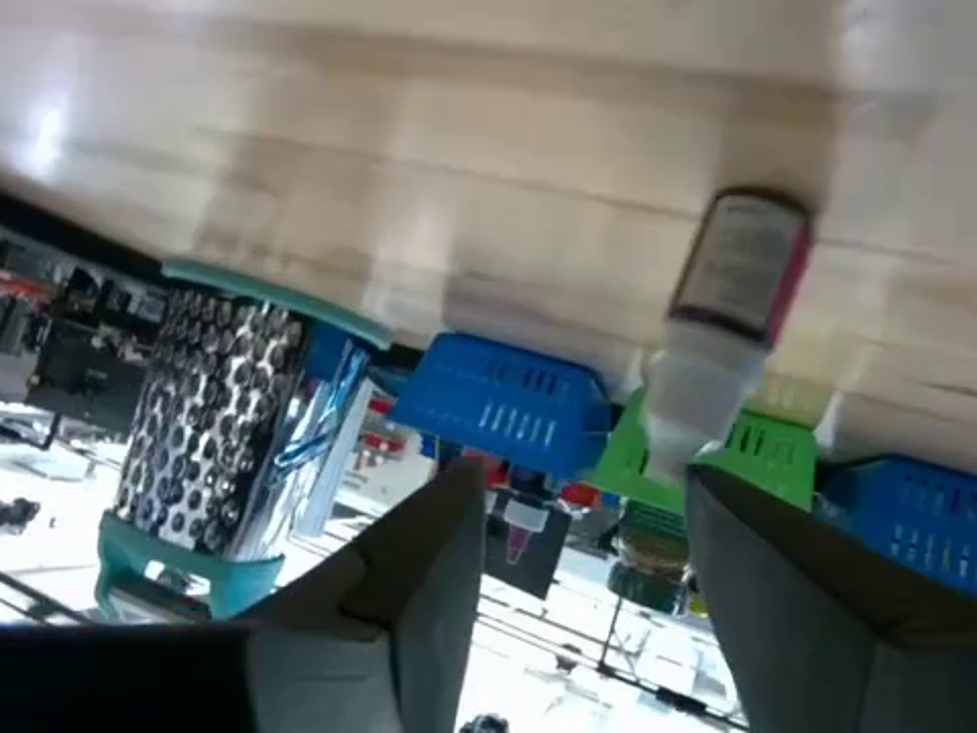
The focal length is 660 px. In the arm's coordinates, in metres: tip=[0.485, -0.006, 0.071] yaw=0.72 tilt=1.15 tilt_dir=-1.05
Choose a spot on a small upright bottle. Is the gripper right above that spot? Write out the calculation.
Small upright bottle: pixel (735, 286)
Spot straight below the gripper: (662, 313)
Gap right in the image ≈ 0.008 m
Gap up in the image ≈ 0.006 m
Image right, in the arm's axes = (cos(yaw), sin(yaw)) = (cos(0.72), sin(0.72)) = (0.752, 0.659)
Image up, in the arm's axes = (-sin(yaw), cos(yaw)) = (-0.659, 0.752)
Move = gap right × image right + gap up × image up = 0.008 × (0.752, 0.659) + 0.006 × (-0.659, 0.752) = (0.002, 0.010) m
Goal = tip + move = (0.485, -0.006) + (0.002, 0.010) = (0.487, 0.004) m
Distance to move = √(0.002² + 0.010²) = 0.010 m
Lined up (within 0.02 m)? 0.010 < 0.02, so yes
